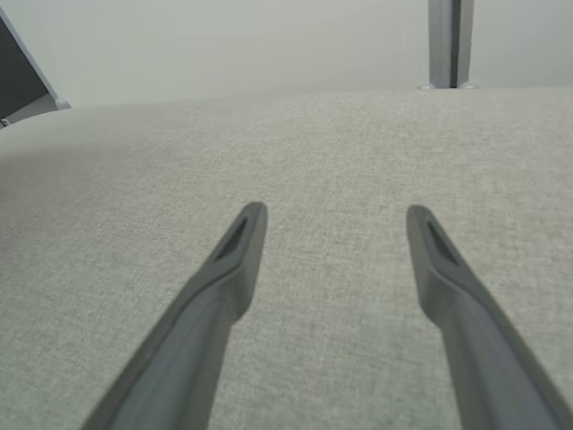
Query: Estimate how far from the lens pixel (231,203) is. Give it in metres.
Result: Pixel (231,203) sits 0.225 meters from the camera.
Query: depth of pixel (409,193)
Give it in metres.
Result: The camera sees pixel (409,193) at a depth of 0.191 meters.
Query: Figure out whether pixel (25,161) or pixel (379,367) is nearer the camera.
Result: For pixel (379,367) versus pixel (25,161), closer to the camera is pixel (379,367).
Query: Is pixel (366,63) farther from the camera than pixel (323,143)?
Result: yes
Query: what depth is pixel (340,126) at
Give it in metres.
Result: The camera is separated from pixel (340,126) by 0.274 meters.
